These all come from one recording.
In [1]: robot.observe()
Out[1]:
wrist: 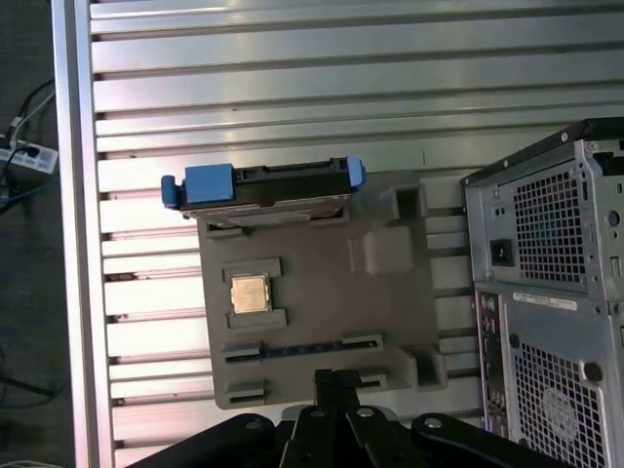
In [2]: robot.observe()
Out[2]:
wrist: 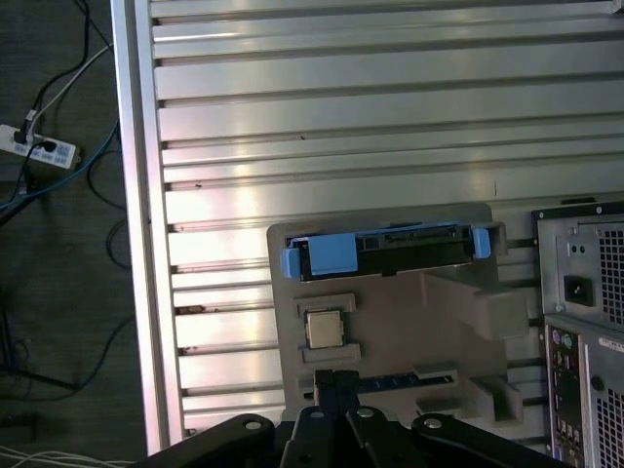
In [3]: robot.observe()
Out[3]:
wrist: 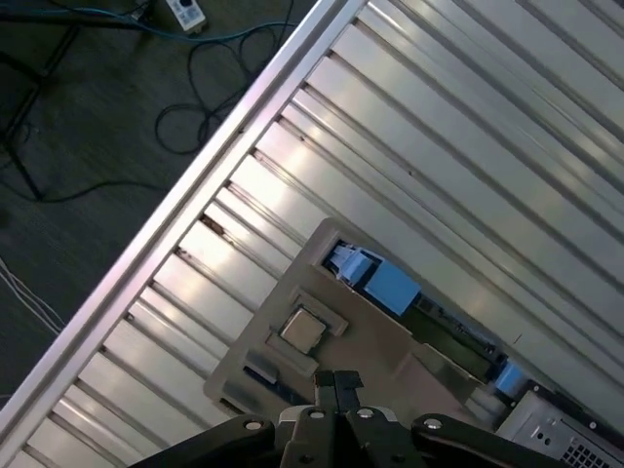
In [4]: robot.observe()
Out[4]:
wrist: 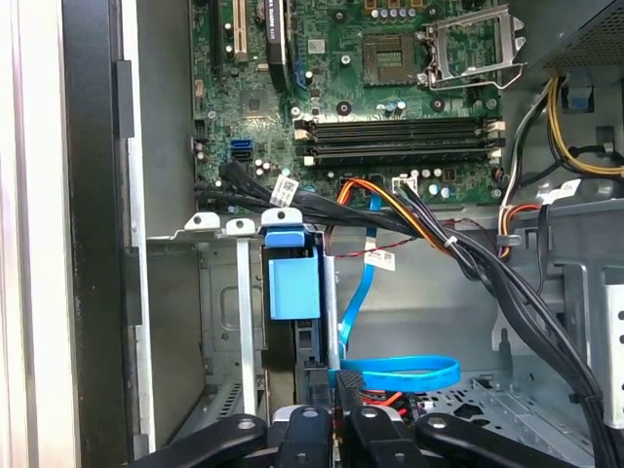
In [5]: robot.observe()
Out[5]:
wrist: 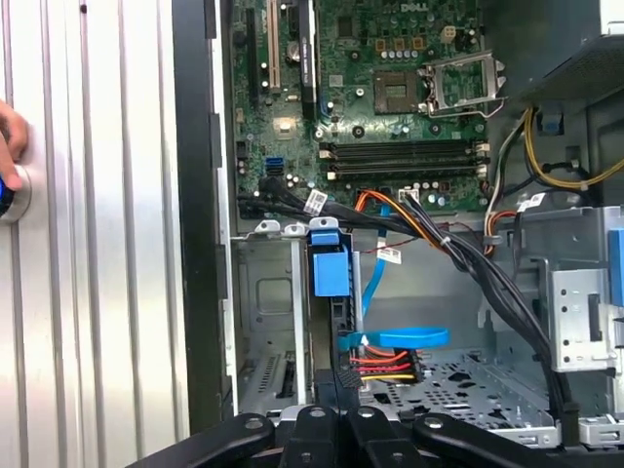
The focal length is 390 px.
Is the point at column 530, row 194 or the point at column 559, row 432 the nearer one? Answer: point at column 559, row 432
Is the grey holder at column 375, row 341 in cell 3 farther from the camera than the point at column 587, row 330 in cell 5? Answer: Yes.
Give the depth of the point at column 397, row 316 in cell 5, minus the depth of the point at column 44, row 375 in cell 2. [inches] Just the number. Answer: -31.6
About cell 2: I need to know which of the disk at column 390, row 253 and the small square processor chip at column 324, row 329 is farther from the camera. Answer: small square processor chip
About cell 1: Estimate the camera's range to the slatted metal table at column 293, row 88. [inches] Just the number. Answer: 15.1
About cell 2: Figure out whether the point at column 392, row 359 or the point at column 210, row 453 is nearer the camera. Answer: point at column 210, row 453
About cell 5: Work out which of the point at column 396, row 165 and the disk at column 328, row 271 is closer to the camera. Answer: disk at column 328, row 271
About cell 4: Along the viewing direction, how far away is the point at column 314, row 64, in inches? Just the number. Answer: 12.1
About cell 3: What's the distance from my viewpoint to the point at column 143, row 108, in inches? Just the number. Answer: 46.7
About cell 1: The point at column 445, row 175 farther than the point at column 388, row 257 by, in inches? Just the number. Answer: 6.0
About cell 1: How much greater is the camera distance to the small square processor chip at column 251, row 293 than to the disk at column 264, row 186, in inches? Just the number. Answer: 5.1
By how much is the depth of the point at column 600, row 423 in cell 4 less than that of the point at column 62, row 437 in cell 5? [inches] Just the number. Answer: 8.1
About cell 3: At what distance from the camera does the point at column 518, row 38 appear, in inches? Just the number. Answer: 14.8
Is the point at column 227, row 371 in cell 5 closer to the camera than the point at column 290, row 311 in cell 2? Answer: Yes.
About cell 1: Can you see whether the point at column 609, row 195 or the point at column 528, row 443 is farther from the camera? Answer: point at column 528, row 443
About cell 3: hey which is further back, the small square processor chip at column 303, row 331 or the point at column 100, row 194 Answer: point at column 100, row 194
